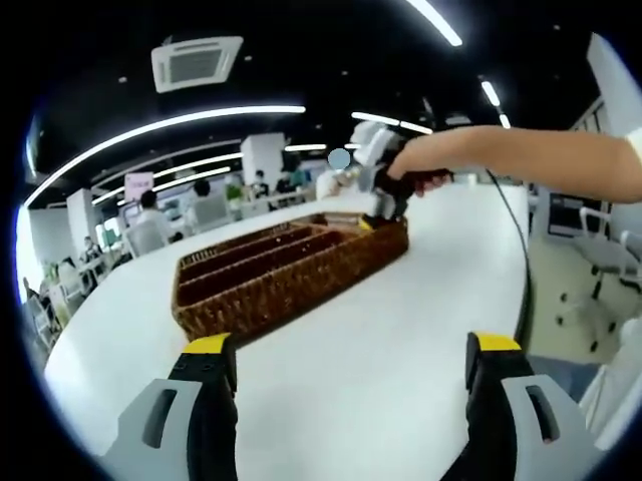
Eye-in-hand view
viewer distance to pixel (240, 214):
2.46 m
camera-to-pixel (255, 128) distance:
3.50 m
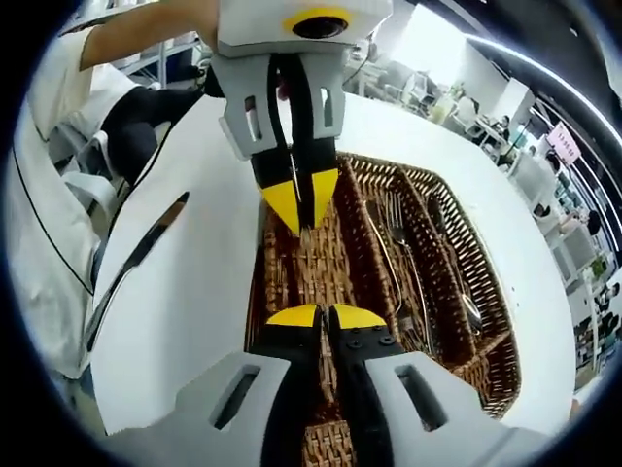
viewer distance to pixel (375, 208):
0.25 m
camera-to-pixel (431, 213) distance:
0.27 m
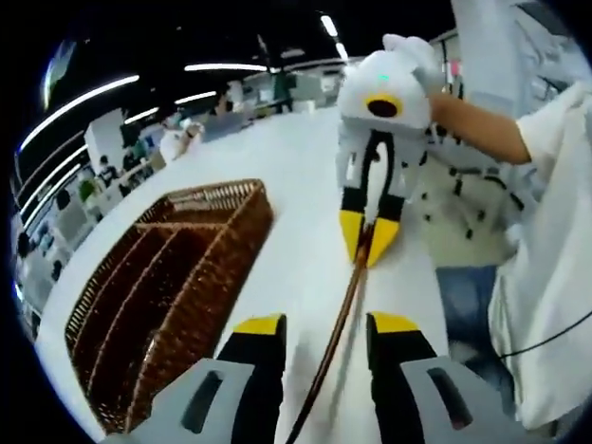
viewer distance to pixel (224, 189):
0.29 m
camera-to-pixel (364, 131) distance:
0.16 m
